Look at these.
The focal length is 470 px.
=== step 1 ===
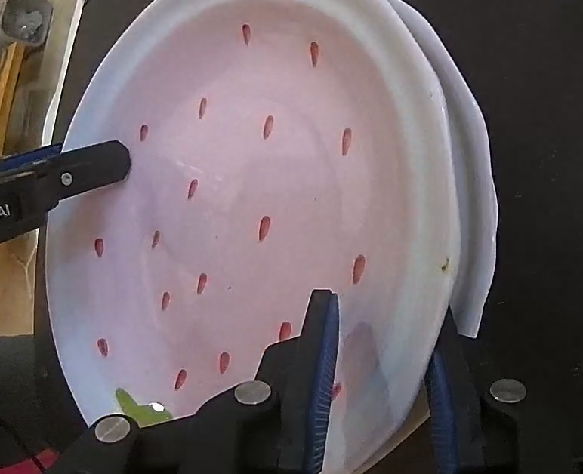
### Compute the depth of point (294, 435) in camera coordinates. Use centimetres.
Approx. 8 centimetres

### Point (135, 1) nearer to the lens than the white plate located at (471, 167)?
No

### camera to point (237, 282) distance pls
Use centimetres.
Approx. 18 centimetres

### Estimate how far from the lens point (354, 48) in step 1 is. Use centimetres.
Approx. 13 centimetres

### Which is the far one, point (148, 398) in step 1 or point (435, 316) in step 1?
Point (148, 398) in step 1

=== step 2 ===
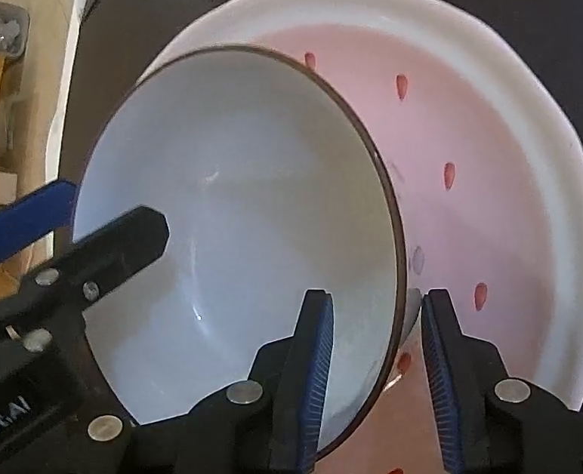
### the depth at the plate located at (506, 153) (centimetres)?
Approx. 12 centimetres

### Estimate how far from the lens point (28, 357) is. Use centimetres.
Approx. 9 centimetres

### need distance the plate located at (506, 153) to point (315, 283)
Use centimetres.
Approx. 7 centimetres

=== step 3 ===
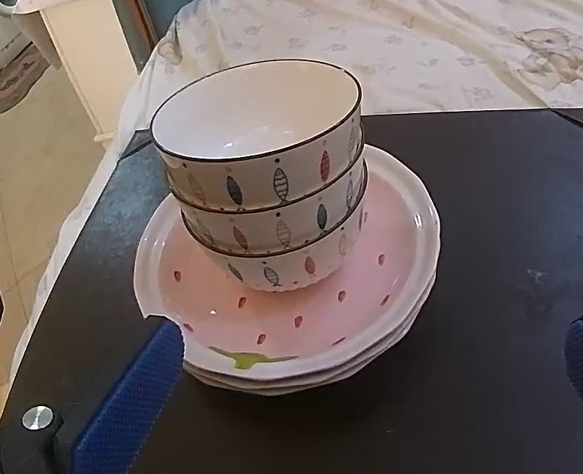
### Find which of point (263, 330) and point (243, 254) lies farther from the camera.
Point (263, 330)

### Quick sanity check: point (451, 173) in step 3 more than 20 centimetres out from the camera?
Yes

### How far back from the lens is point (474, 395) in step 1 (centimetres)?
Approx. 8 centimetres

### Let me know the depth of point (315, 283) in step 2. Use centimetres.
Approx. 14 centimetres

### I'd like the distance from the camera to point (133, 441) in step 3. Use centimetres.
Approx. 9 centimetres

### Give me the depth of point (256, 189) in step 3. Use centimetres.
Approx. 21 centimetres

